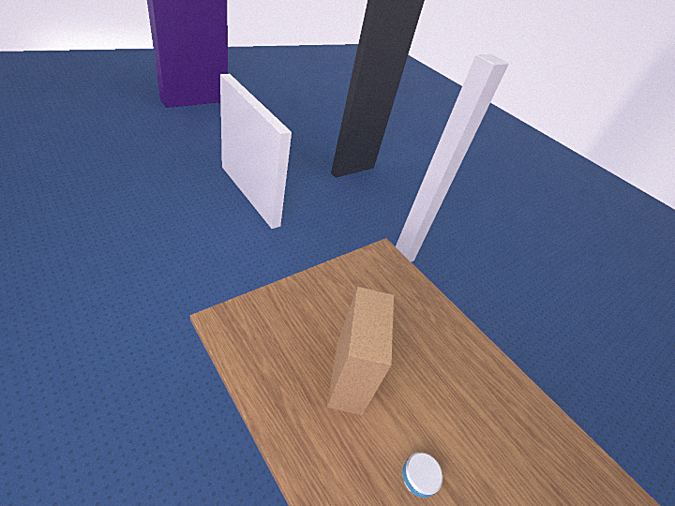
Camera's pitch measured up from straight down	46 degrees
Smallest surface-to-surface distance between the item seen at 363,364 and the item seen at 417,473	0.139 meters
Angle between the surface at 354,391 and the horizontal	90 degrees
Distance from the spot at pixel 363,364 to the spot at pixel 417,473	0.289 meters
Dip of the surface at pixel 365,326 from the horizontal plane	0 degrees
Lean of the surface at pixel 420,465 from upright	90 degrees
